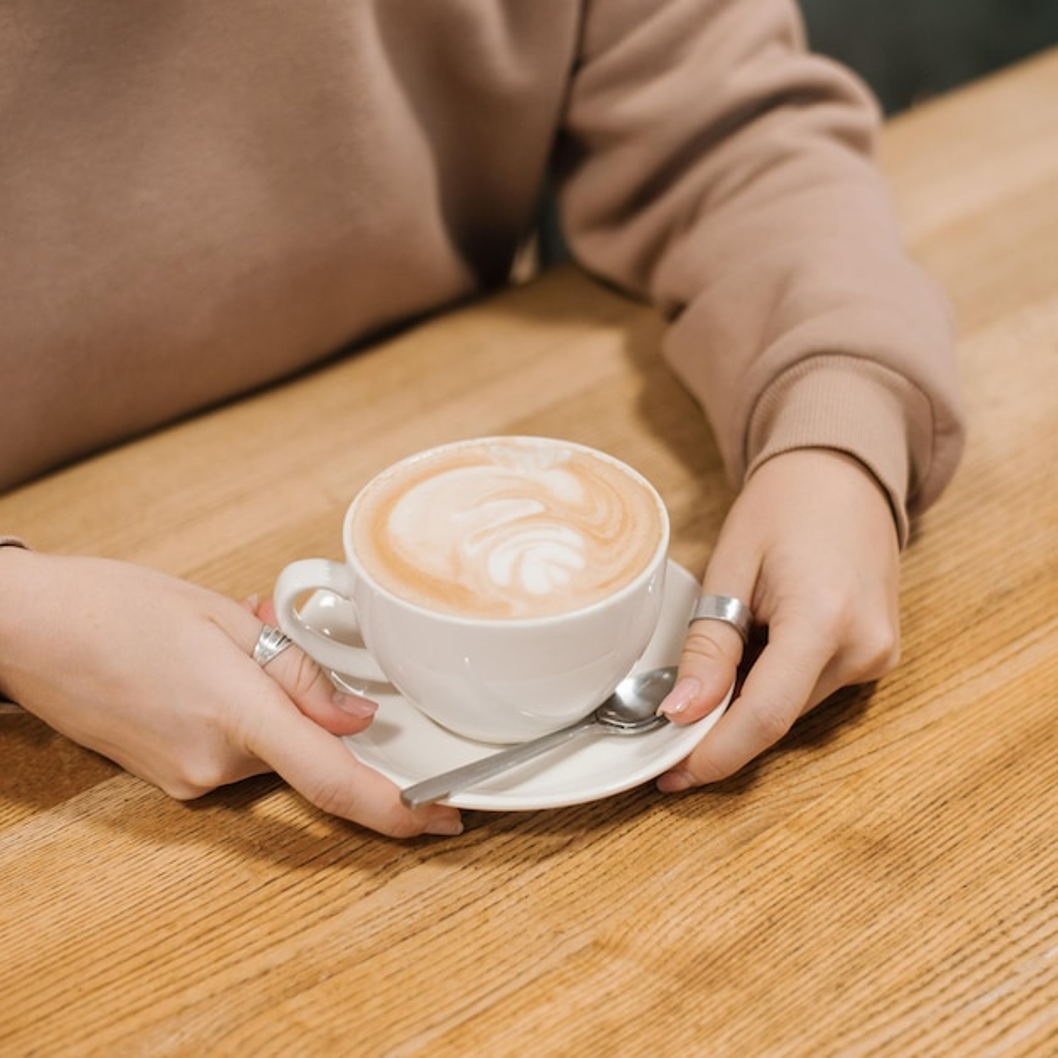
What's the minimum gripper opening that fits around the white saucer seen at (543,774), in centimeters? Roughly 12.6 cm.
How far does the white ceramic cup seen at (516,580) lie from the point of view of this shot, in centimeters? Maybe 59.2 cm.
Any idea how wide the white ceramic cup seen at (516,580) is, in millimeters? The white ceramic cup seen at (516,580): about 99 mm.
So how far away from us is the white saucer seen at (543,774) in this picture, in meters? I'd estimate 0.610 m.
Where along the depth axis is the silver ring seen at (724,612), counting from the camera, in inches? I'd estimate 25.4 in.
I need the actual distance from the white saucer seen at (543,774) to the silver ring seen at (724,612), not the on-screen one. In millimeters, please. They're about 90 mm apart.
